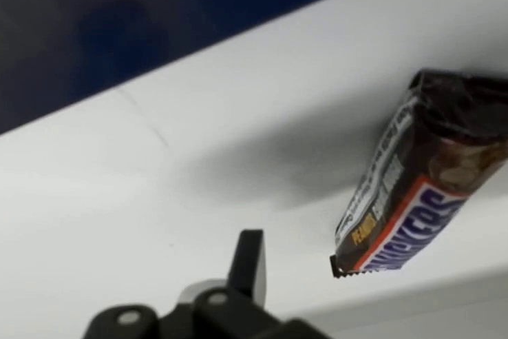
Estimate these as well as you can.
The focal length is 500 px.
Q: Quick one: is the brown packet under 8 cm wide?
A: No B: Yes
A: B
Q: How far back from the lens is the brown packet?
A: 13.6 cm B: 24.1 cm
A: A
